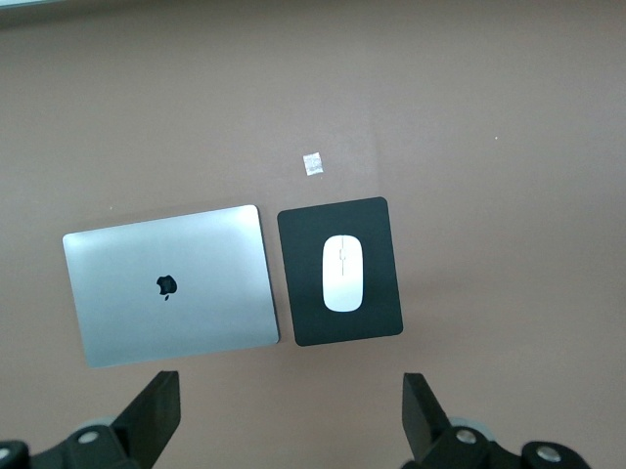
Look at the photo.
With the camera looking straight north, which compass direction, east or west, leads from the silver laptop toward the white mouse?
east
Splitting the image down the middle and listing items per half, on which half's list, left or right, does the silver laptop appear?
left
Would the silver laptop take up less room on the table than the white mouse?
no
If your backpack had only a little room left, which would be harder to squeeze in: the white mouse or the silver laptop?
the silver laptop
